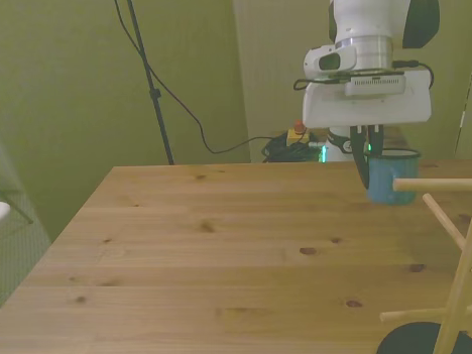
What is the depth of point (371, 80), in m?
0.586
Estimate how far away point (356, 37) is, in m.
0.582
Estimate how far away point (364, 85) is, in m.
0.600
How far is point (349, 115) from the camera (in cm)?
60.4
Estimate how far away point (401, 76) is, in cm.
60.1
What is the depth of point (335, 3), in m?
0.593
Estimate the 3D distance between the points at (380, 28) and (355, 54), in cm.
5.1
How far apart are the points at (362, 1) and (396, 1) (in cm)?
10.6
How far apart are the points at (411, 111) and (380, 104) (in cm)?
5.0
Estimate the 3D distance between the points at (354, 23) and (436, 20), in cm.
16.0
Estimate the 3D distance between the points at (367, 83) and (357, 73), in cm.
2.2
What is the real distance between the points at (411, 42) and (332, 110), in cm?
19.3
